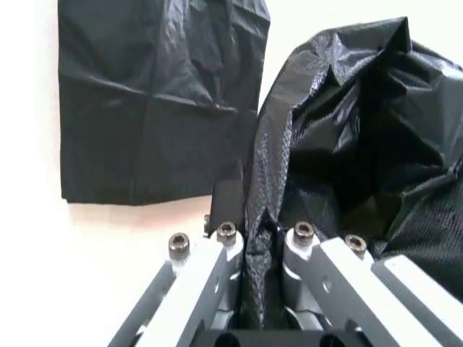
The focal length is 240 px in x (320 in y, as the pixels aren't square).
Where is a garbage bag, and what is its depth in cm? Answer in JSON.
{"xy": [161, 75], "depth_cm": 31.7}
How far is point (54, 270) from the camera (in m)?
0.349
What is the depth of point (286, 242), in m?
0.088
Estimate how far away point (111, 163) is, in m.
0.314
